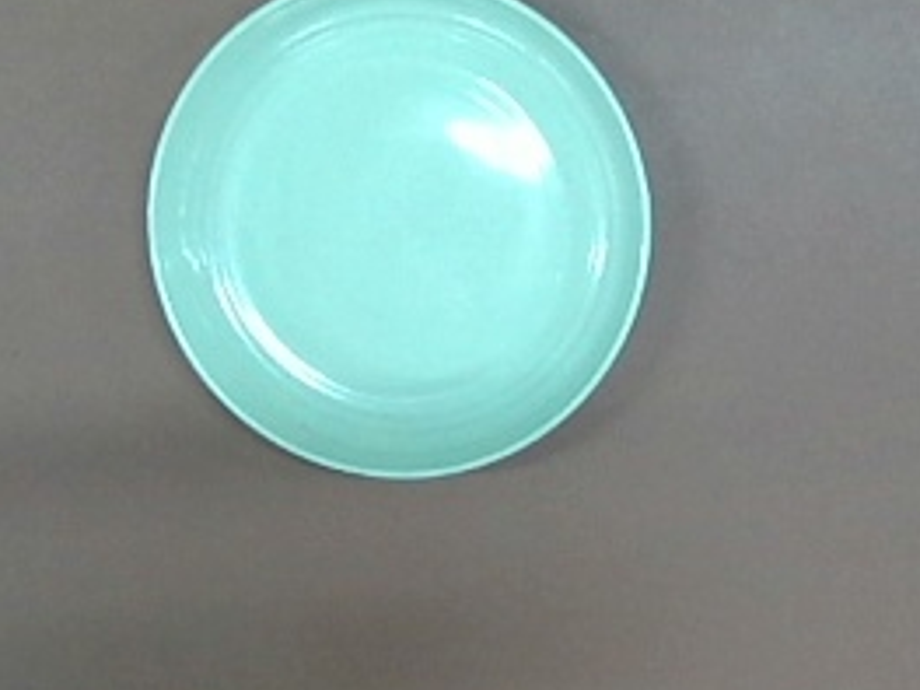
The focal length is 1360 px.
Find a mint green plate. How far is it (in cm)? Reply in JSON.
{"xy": [397, 211], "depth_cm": 55.3}
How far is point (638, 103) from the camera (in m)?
0.548
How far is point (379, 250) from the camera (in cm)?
55.5
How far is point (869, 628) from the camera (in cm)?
58.3
